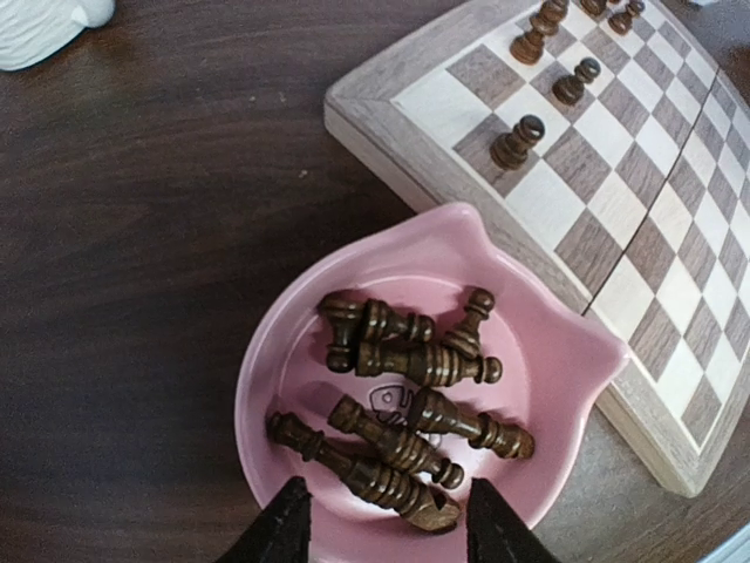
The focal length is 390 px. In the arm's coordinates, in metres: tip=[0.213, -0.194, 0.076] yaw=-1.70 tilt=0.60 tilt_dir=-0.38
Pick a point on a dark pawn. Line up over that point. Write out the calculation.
Dark pawn: at (509, 151)
Going straight down, the gripper lands at: (370, 456)
Offset right in the image ≈ 0.054 m
Offset up in the image ≈ 0.116 m
Image right, in the arm's axes = (cos(yaw), sin(yaw)) = (cos(-1.70), sin(-1.70)) = (-0.129, -0.992)
Image up, in the arm's axes = (-sin(yaw), cos(yaw)) = (0.992, -0.129)
Move = offset right × image right + offset up × image up = 0.054 × (-0.129, -0.992) + 0.116 × (0.992, -0.129) = (0.108, -0.069) m
Target = tip + move = (0.213, -0.194) + (0.108, -0.069) = (0.321, -0.263) m
Length of the move = √(0.108² + (-0.069)²) = 0.128 m
Already lined up (within 0.02 m)? 0.128 ≥ 0.02, so no
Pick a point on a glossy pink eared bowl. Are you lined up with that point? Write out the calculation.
Glossy pink eared bowl: at (420, 264)
Going straight down, the gripper lands at: (370, 456)
Offset right in the image ≈ 0.019 m
Offset up in the image ≈ 0.072 m
Image right, in the arm's axes = (cos(yaw), sin(yaw)) = (cos(-1.70), sin(-1.70)) = (-0.129, -0.992)
Image up, in the arm's axes = (-sin(yaw), cos(yaw)) = (0.992, -0.129)
Move = offset right × image right + offset up × image up = 0.019 × (-0.129, -0.992) + 0.072 × (0.992, -0.129) = (0.069, -0.028) m
Target = tip + move = (0.213, -0.194) + (0.069, -0.028) = (0.282, -0.222) m
Length of the move = √(0.069² + (-0.028)²) = 0.074 m
Lined up (within 0.02 m)? 0.074 ≥ 0.02, so no
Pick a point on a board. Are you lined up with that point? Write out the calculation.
Board: at (626, 208)
Going straight down, the gripper lands at: (370, 456)
Offset right in the image ≈ 0.123 m
Offset up in the image ≈ 0.104 m
Image right, in the arm's axes = (cos(yaw), sin(yaw)) = (cos(-1.70), sin(-1.70)) = (-0.129, -0.992)
Image up, in the arm's axes = (-sin(yaw), cos(yaw)) = (0.992, -0.129)
Move = offset right × image right + offset up × image up = 0.123 × (-0.129, -0.992) + 0.104 × (0.992, -0.129) = (0.087, -0.135) m
Target = tip + move = (0.213, -0.194) + (0.087, -0.135) = (0.300, -0.329) m
Length of the move = √(0.087² + (-0.135)²) = 0.161 m
Lined up (within 0.02 m)? 0.161 ≥ 0.02, so no
